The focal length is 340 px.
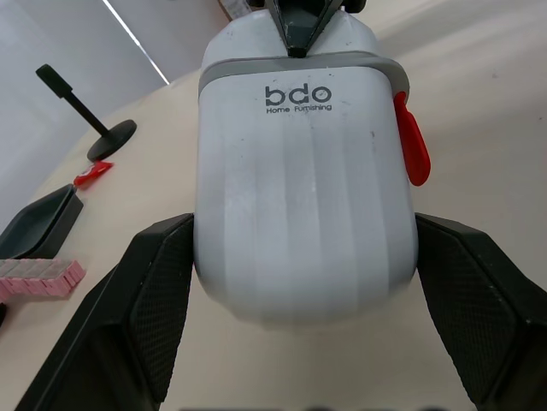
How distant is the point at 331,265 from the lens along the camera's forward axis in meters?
0.077

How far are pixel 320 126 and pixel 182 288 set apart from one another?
0.056 m

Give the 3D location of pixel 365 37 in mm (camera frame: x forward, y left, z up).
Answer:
(106, -29, 54)

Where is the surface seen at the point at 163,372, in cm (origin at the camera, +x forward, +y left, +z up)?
(7.0, 2.3, -3.5)

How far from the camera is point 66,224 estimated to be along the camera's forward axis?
436 millimetres

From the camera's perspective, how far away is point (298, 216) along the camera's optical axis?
0.082 metres

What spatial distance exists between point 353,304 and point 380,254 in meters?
0.013

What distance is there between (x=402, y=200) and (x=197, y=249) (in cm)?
5.6

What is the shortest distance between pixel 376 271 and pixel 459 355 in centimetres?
2.6

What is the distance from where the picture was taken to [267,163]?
0.089 m

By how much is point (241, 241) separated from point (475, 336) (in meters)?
0.055

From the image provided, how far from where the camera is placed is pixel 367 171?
0.284ft

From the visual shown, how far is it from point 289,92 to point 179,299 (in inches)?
2.53

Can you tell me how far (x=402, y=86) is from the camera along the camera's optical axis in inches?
4.44

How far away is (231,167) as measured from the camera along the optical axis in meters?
0.091

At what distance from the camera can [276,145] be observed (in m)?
0.090

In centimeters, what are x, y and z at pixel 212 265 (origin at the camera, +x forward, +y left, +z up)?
(8.5, 1.6, -1.5)

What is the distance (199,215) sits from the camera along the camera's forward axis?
0.091m
